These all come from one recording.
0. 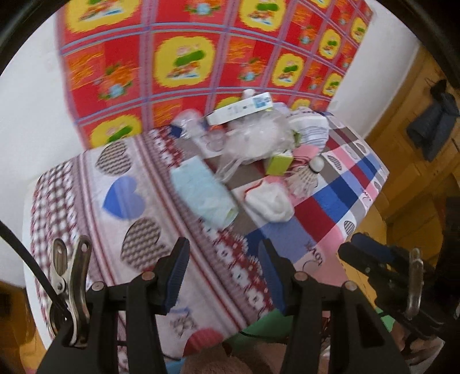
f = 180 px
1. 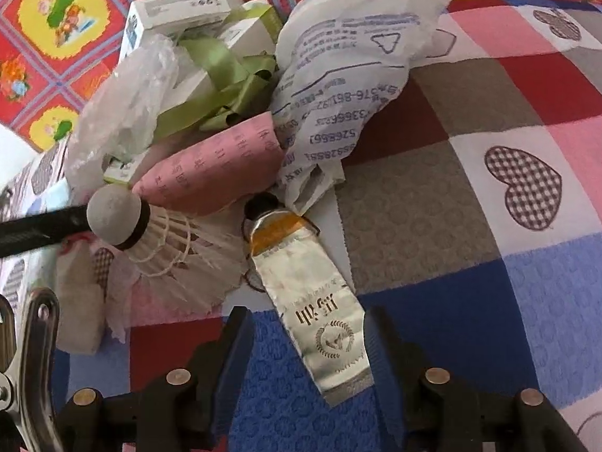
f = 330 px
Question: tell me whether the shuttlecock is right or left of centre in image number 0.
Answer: Right.

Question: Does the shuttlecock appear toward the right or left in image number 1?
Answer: Left.

